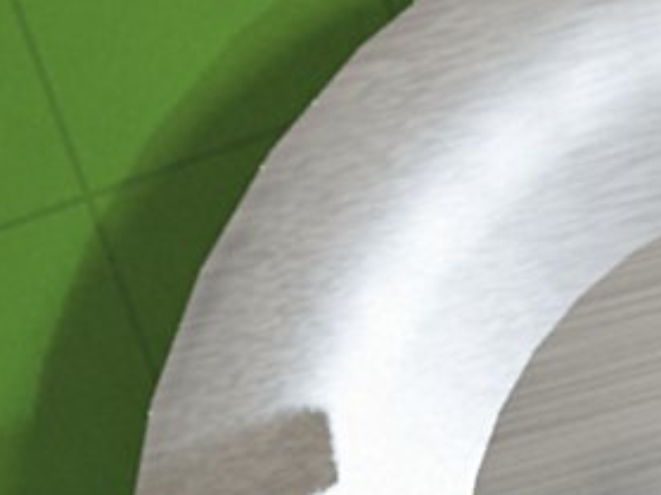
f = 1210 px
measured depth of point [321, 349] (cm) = 17.2
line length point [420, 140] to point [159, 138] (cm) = 4.3
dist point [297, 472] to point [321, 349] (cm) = 1.8
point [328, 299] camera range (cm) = 17.2
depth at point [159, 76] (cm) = 19.3
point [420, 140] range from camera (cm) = 17.2
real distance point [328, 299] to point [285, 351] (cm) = 0.9
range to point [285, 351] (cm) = 17.0
